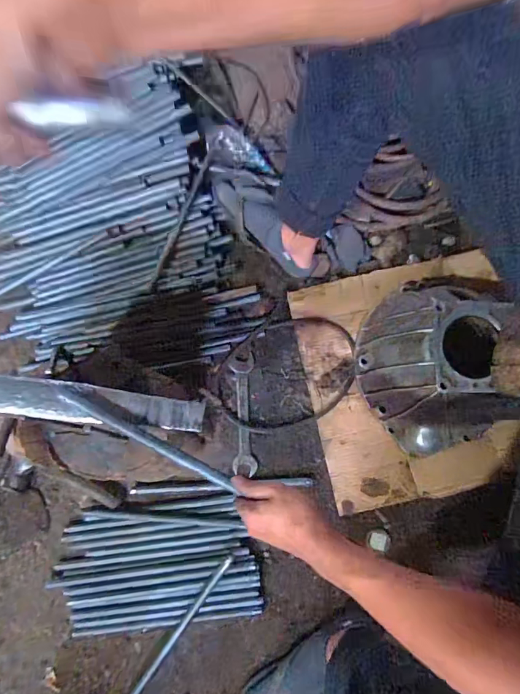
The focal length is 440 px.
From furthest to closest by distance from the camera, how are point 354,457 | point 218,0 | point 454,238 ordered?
point 454,238
point 354,457
point 218,0

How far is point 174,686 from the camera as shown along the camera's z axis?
735 mm

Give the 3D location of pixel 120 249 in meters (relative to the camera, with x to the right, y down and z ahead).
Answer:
(-0.264, -0.183, 0.864)

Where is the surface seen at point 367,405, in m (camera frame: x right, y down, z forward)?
(0.208, 0.114, 0.823)

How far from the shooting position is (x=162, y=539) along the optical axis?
77.9 cm

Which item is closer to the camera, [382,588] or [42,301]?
[382,588]

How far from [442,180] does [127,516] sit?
2.885 feet

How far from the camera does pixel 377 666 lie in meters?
0.553

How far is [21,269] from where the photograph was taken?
871mm

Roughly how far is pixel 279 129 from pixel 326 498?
757mm

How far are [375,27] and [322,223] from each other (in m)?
0.452

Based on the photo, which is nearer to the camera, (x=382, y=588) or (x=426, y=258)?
(x=382, y=588)

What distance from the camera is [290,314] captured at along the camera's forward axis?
87.3 centimetres

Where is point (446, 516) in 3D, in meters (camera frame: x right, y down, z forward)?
(0.347, 0.314, 0.771)

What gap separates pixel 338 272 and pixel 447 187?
0.269 metres

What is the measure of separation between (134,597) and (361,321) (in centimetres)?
65.6

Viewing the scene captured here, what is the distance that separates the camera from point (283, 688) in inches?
27.41

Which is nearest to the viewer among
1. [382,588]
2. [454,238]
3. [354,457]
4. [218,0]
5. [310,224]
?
[218,0]

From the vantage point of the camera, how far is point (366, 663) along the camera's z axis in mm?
562

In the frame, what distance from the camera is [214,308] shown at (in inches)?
33.75

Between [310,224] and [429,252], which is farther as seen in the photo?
[429,252]

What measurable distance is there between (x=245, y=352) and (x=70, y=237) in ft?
1.299

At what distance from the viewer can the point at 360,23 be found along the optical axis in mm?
269
